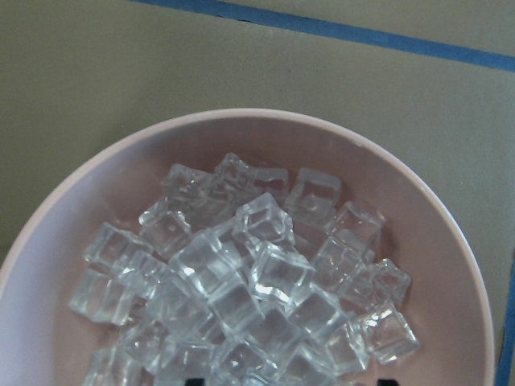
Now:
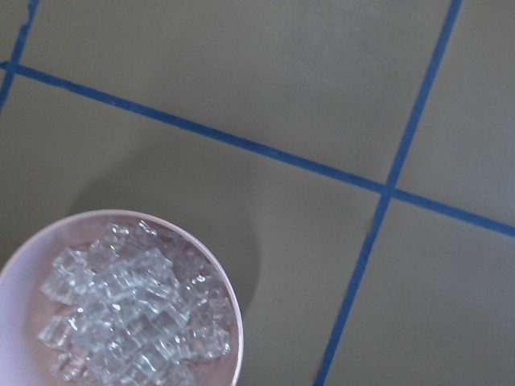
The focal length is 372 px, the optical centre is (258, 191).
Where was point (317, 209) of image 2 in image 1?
[459, 111]
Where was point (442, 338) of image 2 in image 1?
out of view
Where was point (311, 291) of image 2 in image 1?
[471, 232]
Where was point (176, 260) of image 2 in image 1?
[298, 209]
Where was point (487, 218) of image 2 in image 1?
out of view
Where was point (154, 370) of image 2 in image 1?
out of view
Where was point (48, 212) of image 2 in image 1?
[47, 187]
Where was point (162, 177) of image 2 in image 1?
[224, 100]
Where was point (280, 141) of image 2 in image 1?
[390, 21]
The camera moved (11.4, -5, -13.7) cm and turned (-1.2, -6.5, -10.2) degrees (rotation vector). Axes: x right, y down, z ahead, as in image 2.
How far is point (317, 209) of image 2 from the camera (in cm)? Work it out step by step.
Same point in image 1: (459, 111)
Lens distortion: small
Corrected for the turn = (459, 111) rotated by (1.2, 6.5, 10.2) degrees = (531, 140)
Shift in x = 531 - 317 = 214 px
Pixels from centre = 531 - 258 = 273 px
Depth = (focal length × move right - pixels from centre × move ahead) / shift = (372 × 11.4 - 273 × (-13.7)) / 214 = (4240.8 - (-3740.1)) / 214 = 7980.9 / 214 = 37.3 cm
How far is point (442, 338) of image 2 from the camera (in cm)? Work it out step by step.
Same point in image 1: out of view, so can't triangulate
Estimated depth ≈ 36.9 cm
